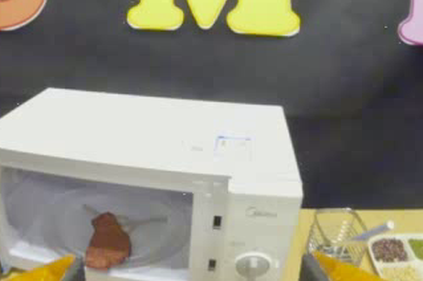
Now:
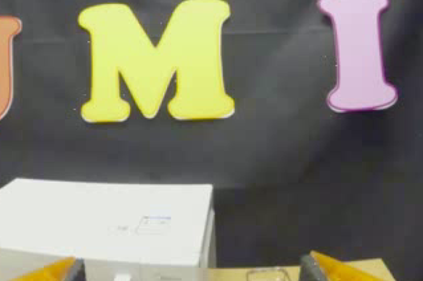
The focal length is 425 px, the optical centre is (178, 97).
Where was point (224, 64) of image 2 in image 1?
out of view
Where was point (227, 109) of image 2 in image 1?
[292, 27]
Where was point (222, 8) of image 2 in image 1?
out of view
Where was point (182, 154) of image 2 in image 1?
[236, 74]
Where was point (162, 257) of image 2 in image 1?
[251, 186]
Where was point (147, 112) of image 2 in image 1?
[203, 21]
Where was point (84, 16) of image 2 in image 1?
out of view
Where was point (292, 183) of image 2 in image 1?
[350, 117]
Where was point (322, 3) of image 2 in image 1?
out of view
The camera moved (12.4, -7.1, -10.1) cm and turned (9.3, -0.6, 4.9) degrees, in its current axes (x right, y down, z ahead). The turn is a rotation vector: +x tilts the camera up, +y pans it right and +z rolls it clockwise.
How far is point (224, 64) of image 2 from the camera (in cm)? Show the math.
In image 1: out of view, so can't triangulate
Estimated depth ≈ 95.1 cm
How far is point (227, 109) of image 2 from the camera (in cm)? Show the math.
In image 1: (292, 27)
Lens distortion: too large to triangulate
Estimated depth ≈ 95.5 cm
